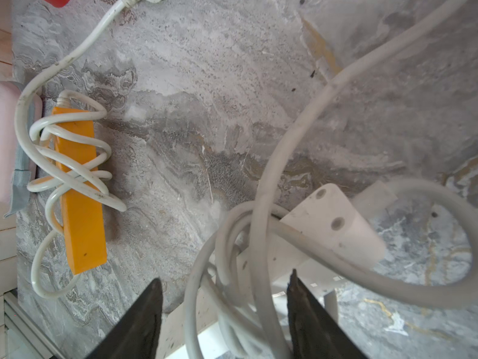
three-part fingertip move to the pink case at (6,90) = 31.5 cm to the left, then 5.7 cm up, then 24.2 cm forward
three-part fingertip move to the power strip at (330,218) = 5.3 cm to the right, then 2.1 cm up, then 2.3 cm forward
